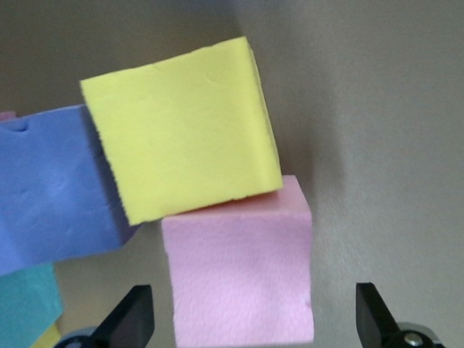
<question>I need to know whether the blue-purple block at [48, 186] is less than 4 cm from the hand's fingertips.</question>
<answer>Nope.</answer>
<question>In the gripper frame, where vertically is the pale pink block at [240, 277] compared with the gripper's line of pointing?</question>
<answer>1.8 cm up.</answer>
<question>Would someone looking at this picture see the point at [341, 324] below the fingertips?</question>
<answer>Yep.</answer>
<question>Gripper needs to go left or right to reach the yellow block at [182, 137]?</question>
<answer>Left.</answer>
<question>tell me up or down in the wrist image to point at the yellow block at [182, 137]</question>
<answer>Up.</answer>
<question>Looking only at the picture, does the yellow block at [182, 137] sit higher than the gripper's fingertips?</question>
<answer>Yep.</answer>
